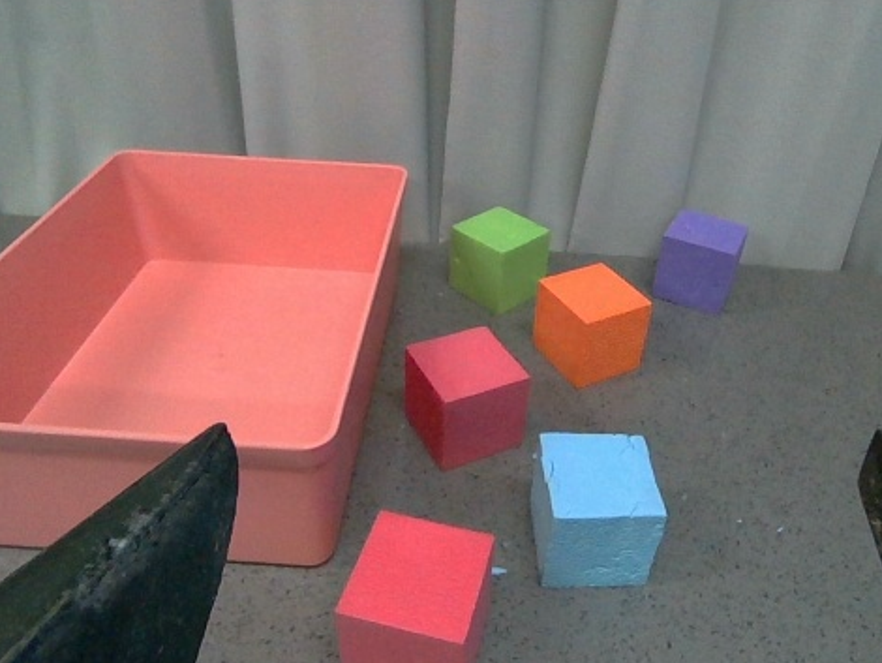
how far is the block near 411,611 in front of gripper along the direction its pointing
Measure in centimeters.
About 14.3 cm, forward only.

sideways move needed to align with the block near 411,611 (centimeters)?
Should be 3.8 cm left.

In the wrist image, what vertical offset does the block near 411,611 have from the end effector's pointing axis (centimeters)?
Around 21.1 cm down, I think.

